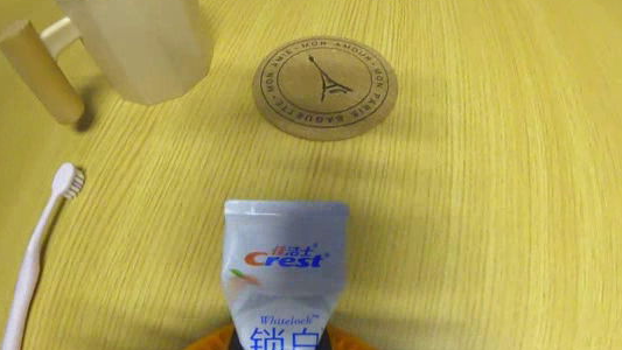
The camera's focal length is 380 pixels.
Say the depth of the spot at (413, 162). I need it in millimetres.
It's roughly 195 mm from the lens.
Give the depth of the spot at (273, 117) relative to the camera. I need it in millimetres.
210 mm from the camera.
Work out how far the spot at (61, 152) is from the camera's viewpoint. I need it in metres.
About 0.208 m.
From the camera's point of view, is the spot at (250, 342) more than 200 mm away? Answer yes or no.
No
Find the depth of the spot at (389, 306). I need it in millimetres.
About 158 mm from the camera.
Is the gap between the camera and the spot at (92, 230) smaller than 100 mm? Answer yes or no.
No
